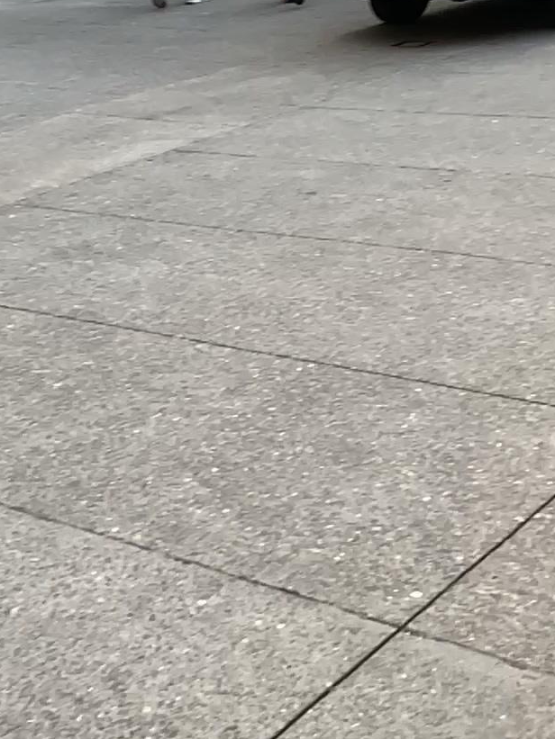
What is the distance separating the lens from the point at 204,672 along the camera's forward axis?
104 inches

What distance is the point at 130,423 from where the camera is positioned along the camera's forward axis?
12.3 feet

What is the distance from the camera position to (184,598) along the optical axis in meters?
2.89

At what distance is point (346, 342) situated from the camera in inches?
166

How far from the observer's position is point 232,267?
16.4 feet

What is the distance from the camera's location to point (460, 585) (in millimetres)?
2861

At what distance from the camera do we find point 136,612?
2850 millimetres

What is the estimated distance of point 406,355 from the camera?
13.4 feet
